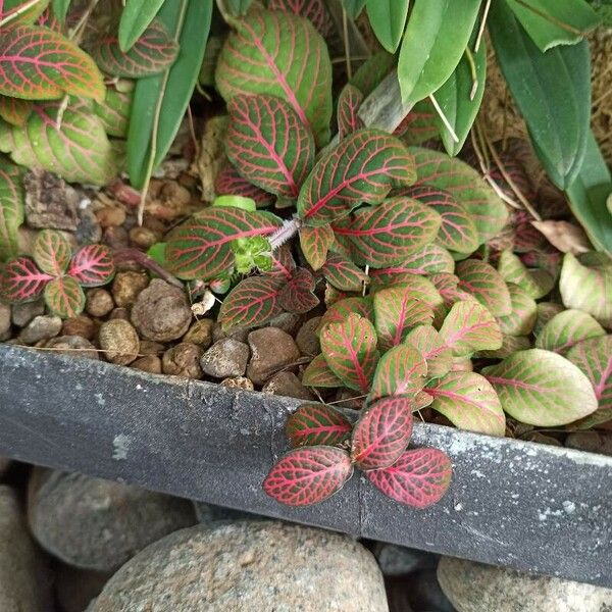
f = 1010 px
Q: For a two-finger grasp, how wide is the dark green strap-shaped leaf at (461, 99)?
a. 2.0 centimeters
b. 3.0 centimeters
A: b
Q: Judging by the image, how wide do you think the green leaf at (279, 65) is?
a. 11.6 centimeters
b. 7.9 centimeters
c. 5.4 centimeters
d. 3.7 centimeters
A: b
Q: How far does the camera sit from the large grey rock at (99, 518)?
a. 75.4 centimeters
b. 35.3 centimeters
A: a
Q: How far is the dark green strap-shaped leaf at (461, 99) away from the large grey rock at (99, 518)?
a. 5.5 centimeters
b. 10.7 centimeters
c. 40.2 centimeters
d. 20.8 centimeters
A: c
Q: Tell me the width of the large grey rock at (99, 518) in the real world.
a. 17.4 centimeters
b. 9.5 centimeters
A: b
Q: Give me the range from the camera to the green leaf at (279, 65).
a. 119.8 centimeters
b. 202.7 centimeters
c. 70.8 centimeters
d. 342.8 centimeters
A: c
